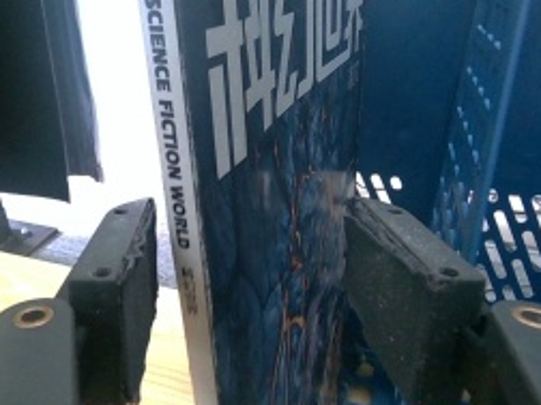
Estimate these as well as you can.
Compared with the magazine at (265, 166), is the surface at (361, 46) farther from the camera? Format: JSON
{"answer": true}
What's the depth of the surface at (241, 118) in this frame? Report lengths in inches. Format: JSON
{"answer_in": 3.5}
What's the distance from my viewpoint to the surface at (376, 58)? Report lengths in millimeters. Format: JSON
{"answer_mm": 248}
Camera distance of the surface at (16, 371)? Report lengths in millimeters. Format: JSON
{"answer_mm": 53}
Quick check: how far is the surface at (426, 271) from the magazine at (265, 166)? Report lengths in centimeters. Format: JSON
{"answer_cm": 4.2}
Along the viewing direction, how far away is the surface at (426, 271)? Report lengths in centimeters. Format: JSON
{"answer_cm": 7.9}
